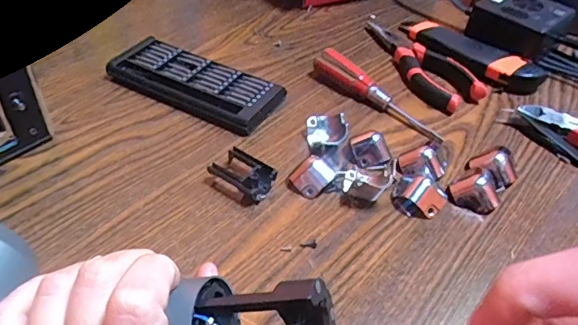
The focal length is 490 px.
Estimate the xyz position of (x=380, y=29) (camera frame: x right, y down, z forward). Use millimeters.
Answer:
(97, -142, 528)

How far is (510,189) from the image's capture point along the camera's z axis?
37.7cm

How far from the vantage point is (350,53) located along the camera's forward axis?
0.52m

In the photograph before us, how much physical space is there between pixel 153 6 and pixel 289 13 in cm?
16.3

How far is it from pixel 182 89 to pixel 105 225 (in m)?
0.15

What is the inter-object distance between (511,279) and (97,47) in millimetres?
486

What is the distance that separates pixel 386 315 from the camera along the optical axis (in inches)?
11.84

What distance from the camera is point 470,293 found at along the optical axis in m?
0.31

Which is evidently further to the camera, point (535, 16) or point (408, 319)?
point (535, 16)

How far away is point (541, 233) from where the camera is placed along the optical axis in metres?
0.35

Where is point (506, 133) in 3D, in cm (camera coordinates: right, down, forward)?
(19.0, -2.5, 43.2)

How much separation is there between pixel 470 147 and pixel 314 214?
154 millimetres

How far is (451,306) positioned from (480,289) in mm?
26

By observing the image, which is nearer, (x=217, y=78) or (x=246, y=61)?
(x=217, y=78)

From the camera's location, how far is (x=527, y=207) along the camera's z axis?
1.206ft

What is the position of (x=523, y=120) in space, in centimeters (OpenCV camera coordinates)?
(20.3, -3.6, 42.9)

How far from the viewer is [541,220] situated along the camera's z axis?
0.36 metres

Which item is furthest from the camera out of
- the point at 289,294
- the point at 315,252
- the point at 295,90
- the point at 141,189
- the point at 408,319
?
the point at 295,90

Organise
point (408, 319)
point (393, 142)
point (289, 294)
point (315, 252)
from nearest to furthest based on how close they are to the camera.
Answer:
point (289, 294) → point (408, 319) → point (315, 252) → point (393, 142)

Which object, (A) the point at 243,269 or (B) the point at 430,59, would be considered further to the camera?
(B) the point at 430,59

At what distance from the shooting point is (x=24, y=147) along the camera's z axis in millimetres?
379

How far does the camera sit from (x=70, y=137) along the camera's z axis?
0.40m

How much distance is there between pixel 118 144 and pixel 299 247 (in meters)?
0.17
